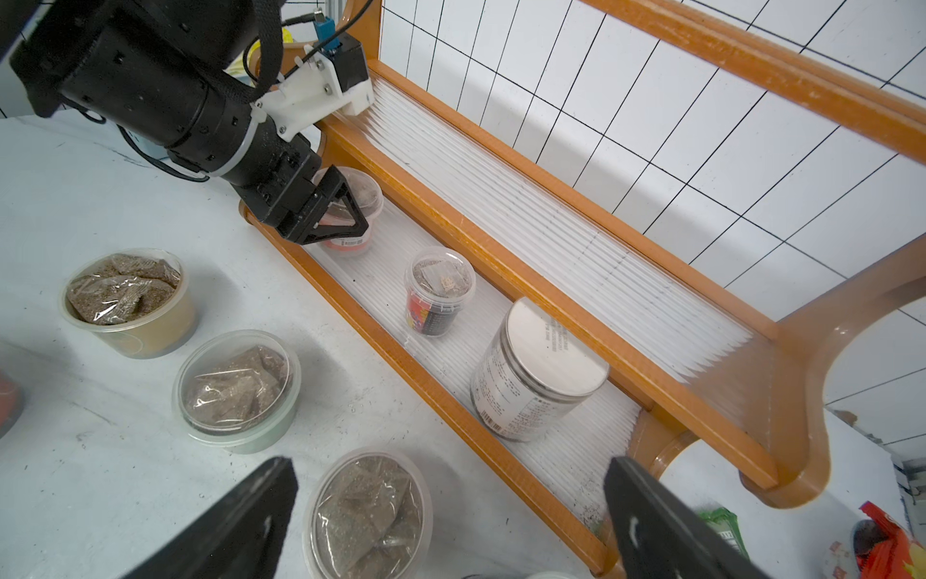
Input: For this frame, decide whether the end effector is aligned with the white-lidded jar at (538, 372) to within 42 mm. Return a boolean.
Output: false
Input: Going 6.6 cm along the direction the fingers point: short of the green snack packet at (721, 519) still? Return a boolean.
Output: true
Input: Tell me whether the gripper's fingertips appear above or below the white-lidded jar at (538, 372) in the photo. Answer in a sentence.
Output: In the photo, the gripper's fingertips are below the white-lidded jar at (538, 372).
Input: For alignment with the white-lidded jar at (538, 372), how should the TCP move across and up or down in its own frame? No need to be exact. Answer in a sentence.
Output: The alignment correction needed for the white-lidded jar at (538, 372) in the gripper's own frame is 0.06 m right and 0.06 m down.
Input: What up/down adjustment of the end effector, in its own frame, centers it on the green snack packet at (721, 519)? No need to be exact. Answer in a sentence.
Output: The up/down offset of the green snack packet at (721, 519) from the tool axis, in the tool frame, is 0.24 m down.
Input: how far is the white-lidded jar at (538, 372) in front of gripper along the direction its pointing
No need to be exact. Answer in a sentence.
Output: Along the gripper's pointing direction, the white-lidded jar at (538, 372) lies ahead of the fingertips by 0.12 m.
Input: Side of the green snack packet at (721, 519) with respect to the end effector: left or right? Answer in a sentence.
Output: Compared with the jaws, the green snack packet at (721, 519) is off to the right.
